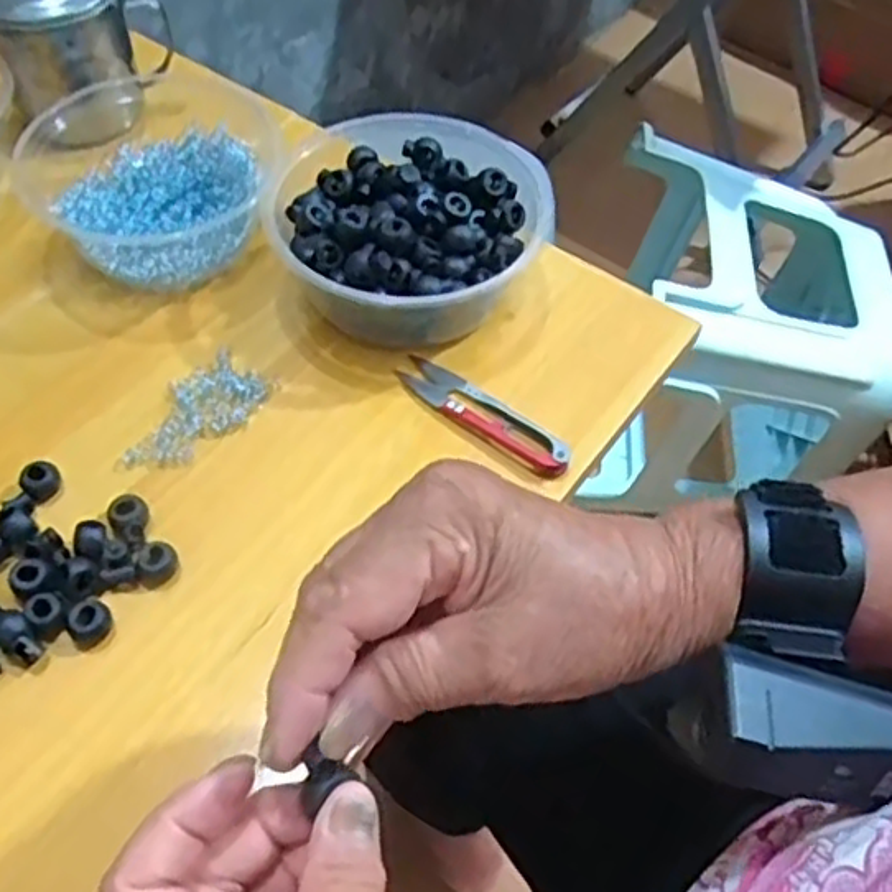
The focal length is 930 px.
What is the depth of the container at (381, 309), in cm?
49.1
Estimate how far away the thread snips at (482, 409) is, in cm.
45.5
